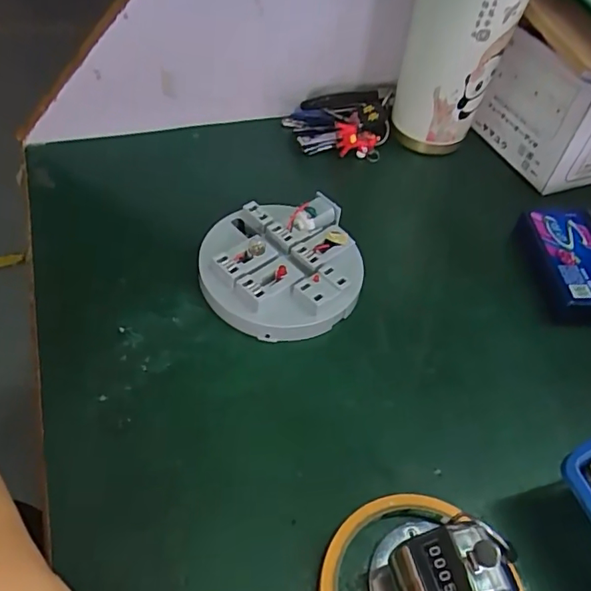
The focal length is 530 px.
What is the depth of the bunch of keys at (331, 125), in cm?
44.7
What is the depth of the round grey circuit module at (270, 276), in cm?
33.4
